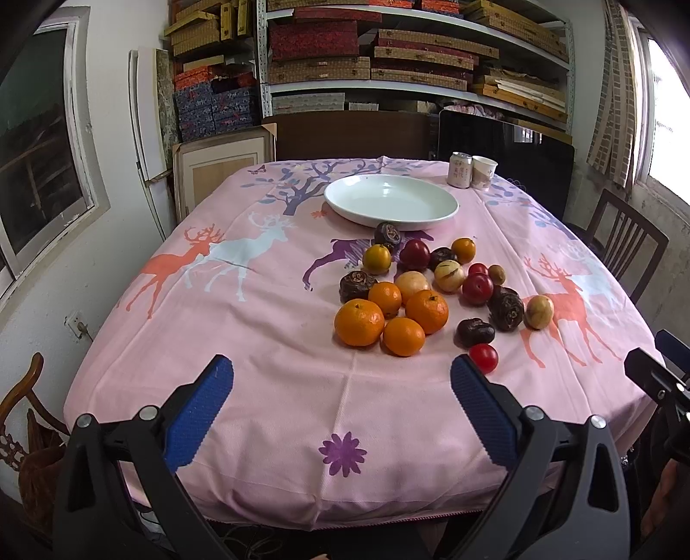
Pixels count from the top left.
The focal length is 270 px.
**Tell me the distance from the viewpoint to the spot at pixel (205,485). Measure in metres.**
About 0.138 metres.

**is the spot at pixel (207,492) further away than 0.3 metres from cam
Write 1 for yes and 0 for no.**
0

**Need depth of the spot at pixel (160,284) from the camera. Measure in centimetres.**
About 32.0 centimetres.

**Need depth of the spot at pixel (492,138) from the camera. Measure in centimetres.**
About 110.6 centimetres.

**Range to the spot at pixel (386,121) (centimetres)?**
About 120.1 centimetres.

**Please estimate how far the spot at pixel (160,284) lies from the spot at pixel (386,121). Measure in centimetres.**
About 132.8 centimetres.

